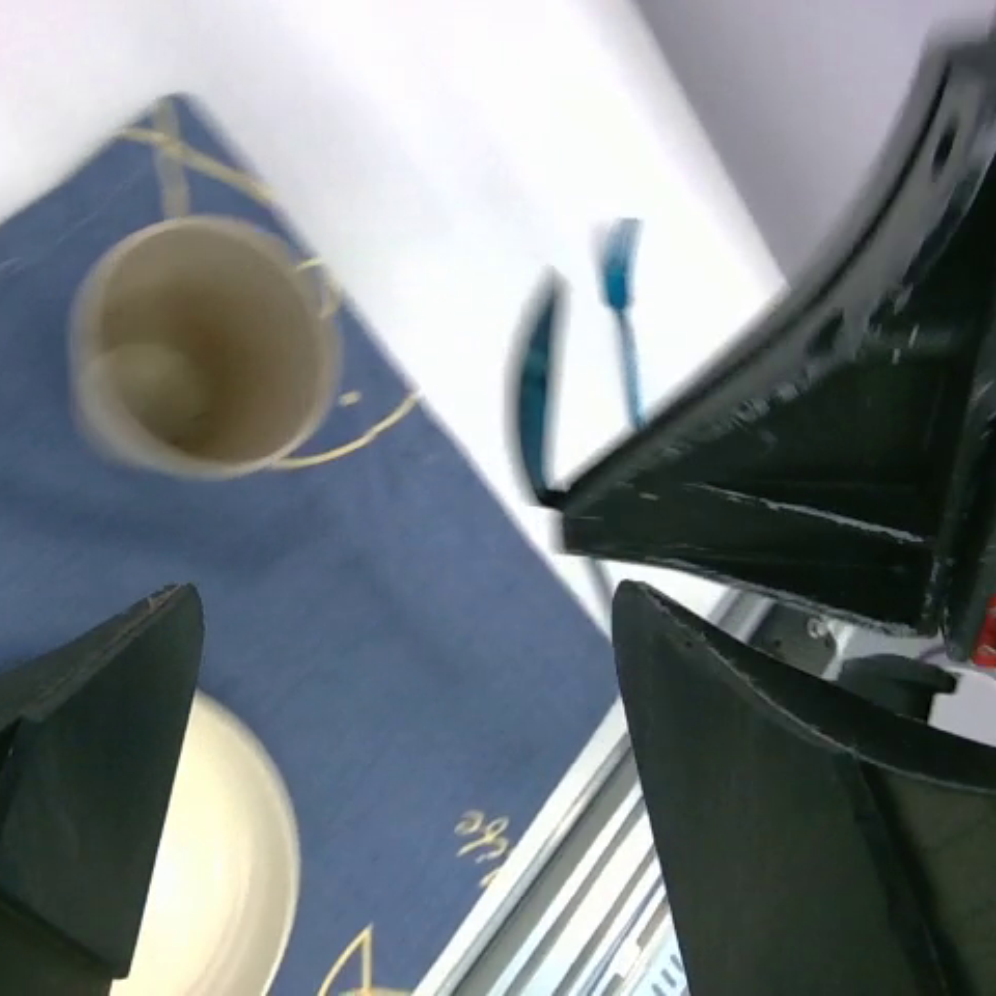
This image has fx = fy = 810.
Q1. A card covers exactly one half of the image, left or right. Which half must it be if the cup is showing?
Options: right | left
A1. right

Q2. Would a small pan to the right move the cup closer to the edge of the picture?
Options: yes | no
A2. yes

